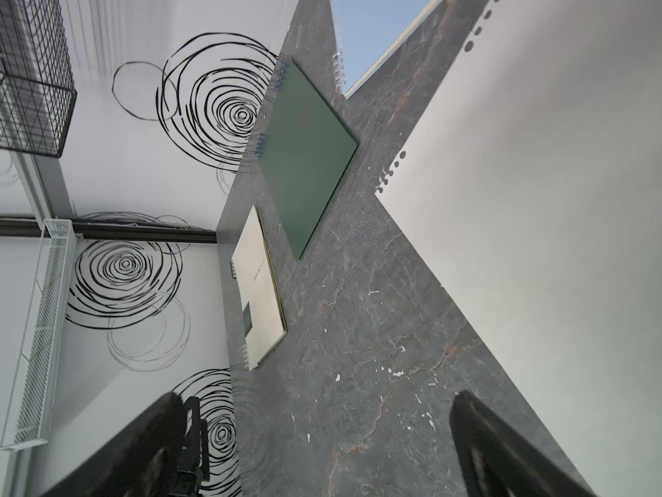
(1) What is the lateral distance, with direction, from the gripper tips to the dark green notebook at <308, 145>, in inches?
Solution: 0.7 inches left.
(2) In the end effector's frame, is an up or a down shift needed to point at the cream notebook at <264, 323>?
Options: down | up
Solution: down
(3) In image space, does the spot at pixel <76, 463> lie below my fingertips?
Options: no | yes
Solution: yes
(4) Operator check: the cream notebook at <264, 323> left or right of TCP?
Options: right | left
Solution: left
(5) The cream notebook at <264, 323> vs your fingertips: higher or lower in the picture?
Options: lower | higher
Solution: higher
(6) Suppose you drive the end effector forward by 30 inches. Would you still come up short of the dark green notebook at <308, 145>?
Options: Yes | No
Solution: No
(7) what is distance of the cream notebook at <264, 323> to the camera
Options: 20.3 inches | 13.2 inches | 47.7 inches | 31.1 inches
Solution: 20.3 inches
